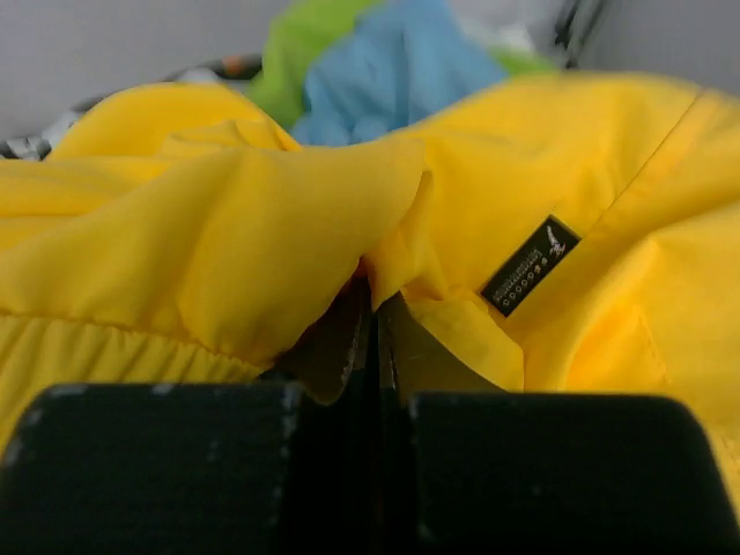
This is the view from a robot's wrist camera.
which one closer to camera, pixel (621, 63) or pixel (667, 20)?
pixel (667, 20)
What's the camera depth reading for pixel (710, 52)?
0.322 m
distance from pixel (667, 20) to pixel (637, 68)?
0.047 m
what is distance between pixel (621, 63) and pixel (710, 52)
0.090 m
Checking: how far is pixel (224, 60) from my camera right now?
0.367 m
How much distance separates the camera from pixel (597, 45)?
0.425 m
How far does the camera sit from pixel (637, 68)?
0.392 m
